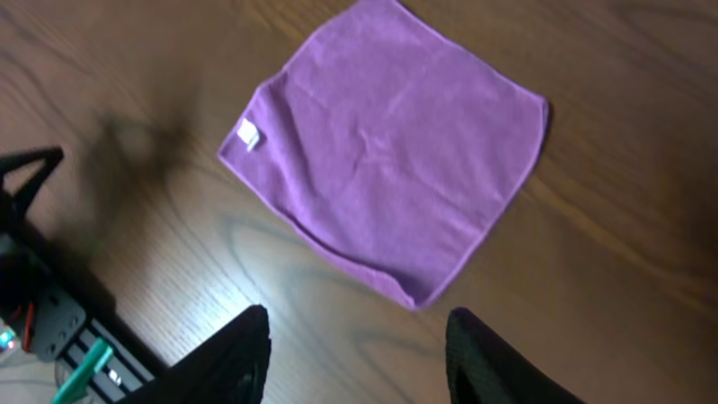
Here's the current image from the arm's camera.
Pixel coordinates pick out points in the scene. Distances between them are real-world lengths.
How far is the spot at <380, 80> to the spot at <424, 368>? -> About 0.320 m.
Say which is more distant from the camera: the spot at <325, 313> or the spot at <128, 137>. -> Probably the spot at <128, 137>.
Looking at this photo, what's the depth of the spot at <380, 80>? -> The camera is 0.426 m from the spot at <380, 80>.
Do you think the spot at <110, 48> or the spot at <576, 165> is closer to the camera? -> The spot at <576, 165>, I think.
